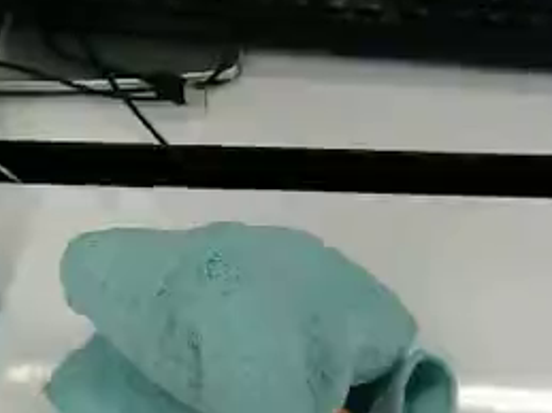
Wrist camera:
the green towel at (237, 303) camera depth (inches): 5.0
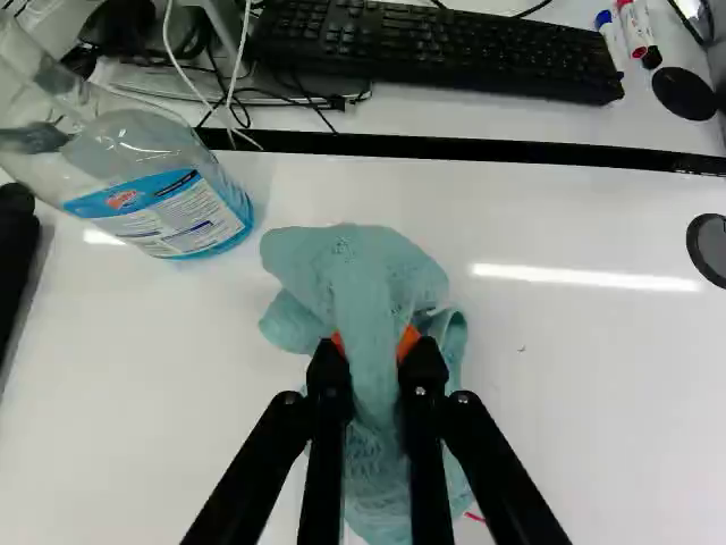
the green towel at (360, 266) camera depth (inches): 5.0
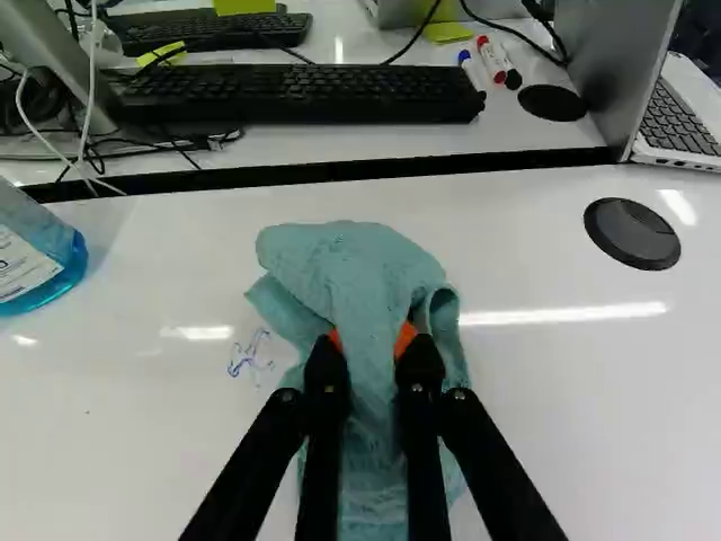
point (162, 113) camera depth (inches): 12.4
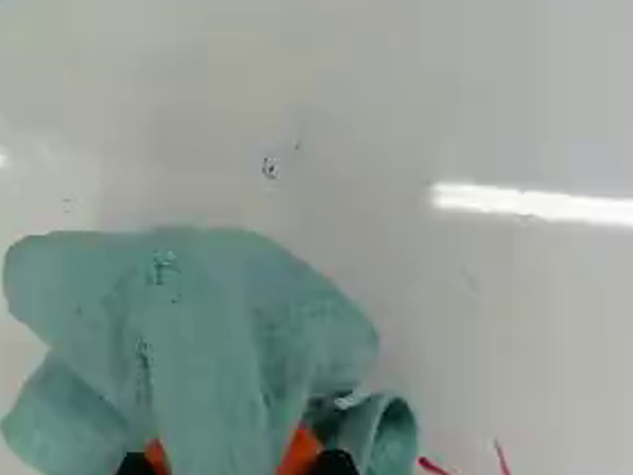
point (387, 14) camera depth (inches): 12.5
